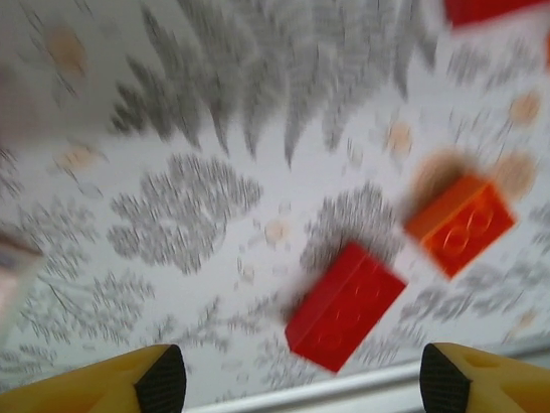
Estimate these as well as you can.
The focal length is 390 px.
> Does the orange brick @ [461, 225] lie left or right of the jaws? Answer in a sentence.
To reach the orange brick @ [461, 225], the hand has to go right.
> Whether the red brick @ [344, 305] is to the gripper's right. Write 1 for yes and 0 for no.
1
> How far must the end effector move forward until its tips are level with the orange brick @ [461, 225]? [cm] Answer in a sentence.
Along where the gripper points, the separation between its tips and the orange brick @ [461, 225] is 10.9cm.
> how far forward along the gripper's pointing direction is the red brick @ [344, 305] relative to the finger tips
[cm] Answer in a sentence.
Measured along the approach axis, the fingertips are short of the red brick @ [344, 305] by 9.0cm.
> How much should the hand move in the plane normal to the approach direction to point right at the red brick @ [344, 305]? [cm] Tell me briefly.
Move 2.3cm right and 5.4cm down.
